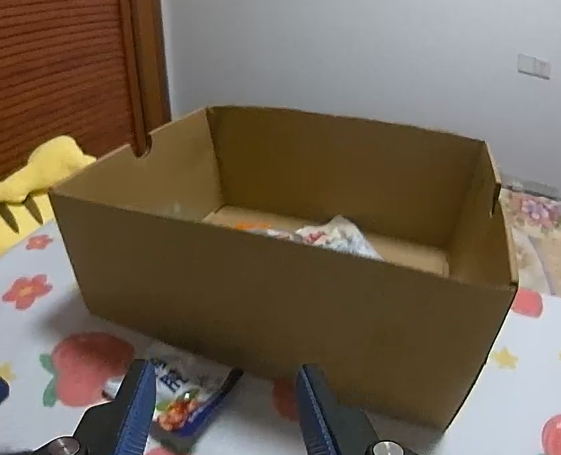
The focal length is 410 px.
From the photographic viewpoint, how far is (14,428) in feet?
0.699

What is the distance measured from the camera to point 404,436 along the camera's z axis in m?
0.226

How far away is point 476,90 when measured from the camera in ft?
5.656

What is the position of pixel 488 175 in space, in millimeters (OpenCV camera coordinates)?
(167, -44, 297)

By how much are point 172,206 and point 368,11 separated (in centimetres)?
174.5

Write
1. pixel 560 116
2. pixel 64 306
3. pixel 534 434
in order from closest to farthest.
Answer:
1. pixel 534 434
2. pixel 64 306
3. pixel 560 116

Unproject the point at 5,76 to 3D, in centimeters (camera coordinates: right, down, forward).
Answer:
(-61.9, -37.4, 75.2)

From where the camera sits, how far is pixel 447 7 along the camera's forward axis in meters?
1.587

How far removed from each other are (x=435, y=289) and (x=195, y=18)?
2221mm

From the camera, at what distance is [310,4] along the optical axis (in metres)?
1.793

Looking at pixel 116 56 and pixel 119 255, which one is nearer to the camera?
pixel 119 255

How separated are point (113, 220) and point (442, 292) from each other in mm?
192

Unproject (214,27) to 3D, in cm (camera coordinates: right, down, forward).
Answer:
(-31.7, -107.7, 199.3)

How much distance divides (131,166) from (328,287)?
0.223m

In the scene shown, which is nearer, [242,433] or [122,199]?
[242,433]

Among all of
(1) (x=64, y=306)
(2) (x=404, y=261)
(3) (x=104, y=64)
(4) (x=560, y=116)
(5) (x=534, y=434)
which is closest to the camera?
(5) (x=534, y=434)

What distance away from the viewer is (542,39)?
4.845 ft

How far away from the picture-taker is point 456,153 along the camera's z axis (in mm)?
363

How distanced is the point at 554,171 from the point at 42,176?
213.5cm

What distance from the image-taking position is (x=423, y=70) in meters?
1.775

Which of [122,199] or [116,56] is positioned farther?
[116,56]

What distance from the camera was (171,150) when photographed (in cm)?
39.2

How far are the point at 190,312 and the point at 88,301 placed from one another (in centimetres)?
11.4
